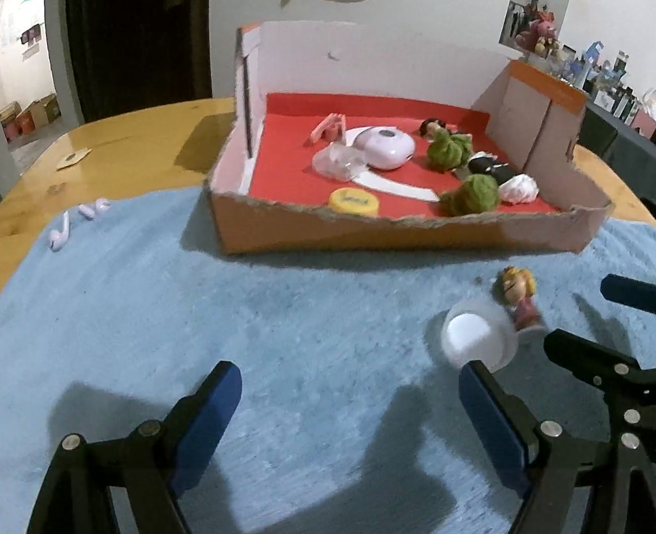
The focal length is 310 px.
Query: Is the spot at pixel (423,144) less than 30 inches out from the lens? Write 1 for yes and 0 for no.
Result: 1
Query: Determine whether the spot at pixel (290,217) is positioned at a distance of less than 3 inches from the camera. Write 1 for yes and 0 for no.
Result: 0
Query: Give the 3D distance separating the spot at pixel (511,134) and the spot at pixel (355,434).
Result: 13.0 inches.
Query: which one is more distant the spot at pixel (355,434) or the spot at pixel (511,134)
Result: The spot at pixel (511,134).
